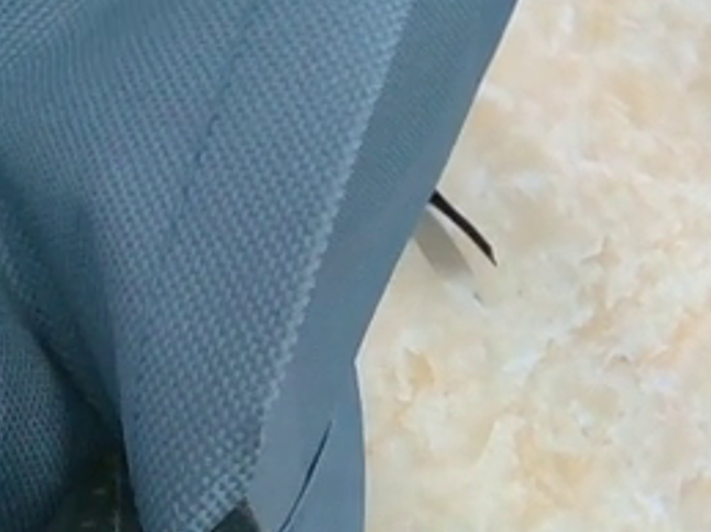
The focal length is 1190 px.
Find the distance between the point at x=605, y=61 and the camera. Answer in a sentence.
From the lens, the point at x=605, y=61 is about 736 mm away.

Okay, how far behind the point at x=242, y=86 does the point at x=586, y=355 sit? Answer in a sentence.
The depth of the point at x=586, y=355 minus the depth of the point at x=242, y=86 comes out to 501 mm.

depth from camera for the point at x=588, y=12
Answer in a sentence.
The point at x=588, y=12 appears at a camera distance of 751 mm.

